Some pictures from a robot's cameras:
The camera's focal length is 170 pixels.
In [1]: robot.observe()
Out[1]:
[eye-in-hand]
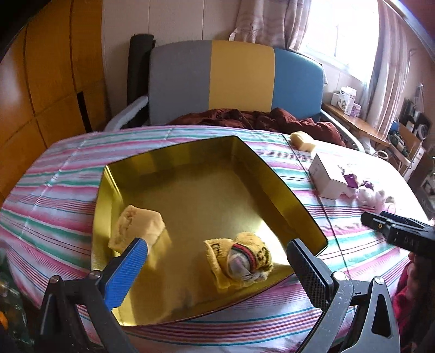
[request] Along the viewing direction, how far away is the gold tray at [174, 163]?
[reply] About 33.8 centimeters.
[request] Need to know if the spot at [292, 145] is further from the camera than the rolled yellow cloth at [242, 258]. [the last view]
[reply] Yes.
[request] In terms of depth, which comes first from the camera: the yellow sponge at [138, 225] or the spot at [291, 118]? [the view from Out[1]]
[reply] The yellow sponge at [138, 225].
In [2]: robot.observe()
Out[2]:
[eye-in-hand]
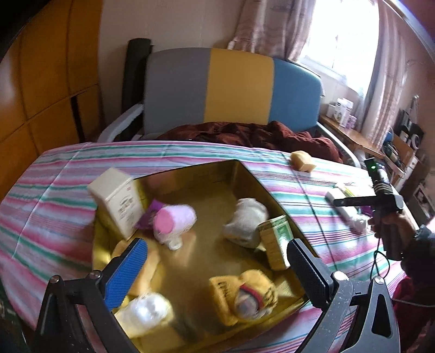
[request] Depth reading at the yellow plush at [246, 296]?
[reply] About 14.6 centimeters.
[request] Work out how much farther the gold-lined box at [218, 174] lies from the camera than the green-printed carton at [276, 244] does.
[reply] About 13.8 centimeters.
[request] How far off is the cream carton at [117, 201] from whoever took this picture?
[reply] About 19.4 centimeters.
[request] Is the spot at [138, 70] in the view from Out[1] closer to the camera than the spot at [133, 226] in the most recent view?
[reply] No.
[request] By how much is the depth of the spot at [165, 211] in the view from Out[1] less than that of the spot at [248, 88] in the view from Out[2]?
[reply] 57.5 centimeters.
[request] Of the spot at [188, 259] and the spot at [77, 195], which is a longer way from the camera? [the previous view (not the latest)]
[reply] The spot at [77, 195].
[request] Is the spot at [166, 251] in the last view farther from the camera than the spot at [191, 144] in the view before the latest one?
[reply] No.
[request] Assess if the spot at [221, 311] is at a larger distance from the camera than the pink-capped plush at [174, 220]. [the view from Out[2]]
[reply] No.
